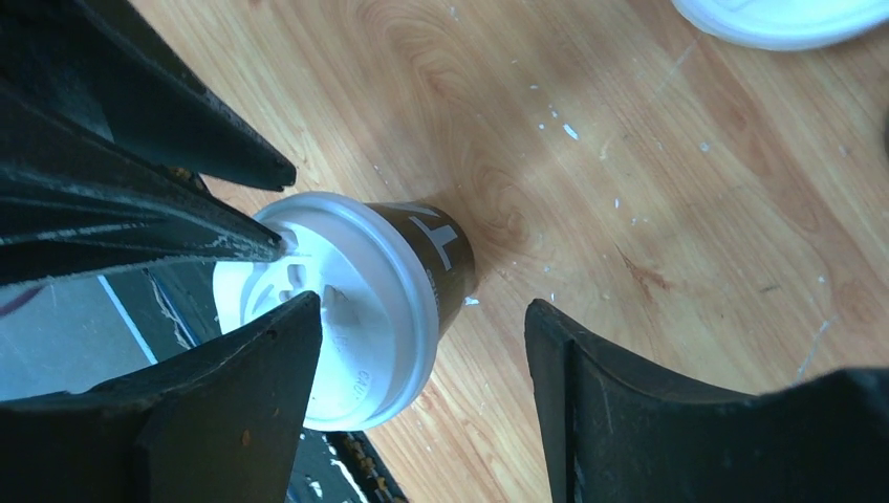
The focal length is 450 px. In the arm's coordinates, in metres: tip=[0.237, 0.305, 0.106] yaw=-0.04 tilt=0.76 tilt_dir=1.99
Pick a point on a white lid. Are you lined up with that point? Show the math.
White lid: pixel (350, 261)
Where the gripper would land if lowered vertically: (422, 303)
Error right in the picture ≈ -0.017 m
Error up in the picture ≈ 0.016 m
Picture right, in the arm's axes = (cos(yaw), sin(yaw)) = (cos(-0.04), sin(-0.04)) = (0.999, -0.040)
Picture up, in the arm's axes = (-sin(yaw), cos(yaw)) = (0.040, 0.999)
Move = error right · picture right + error up · picture up = -0.017 · (0.999, -0.040) + 0.016 · (0.040, 0.999) = (-0.016, 0.017) m
Goal = tip + move = (0.237, 0.305) + (-0.016, 0.017) = (0.221, 0.322) m
Length of the move = √((-0.016)² + 0.017²) = 0.023 m
Lined up (within 0.02 m)? 0.023 ≥ 0.02, so no
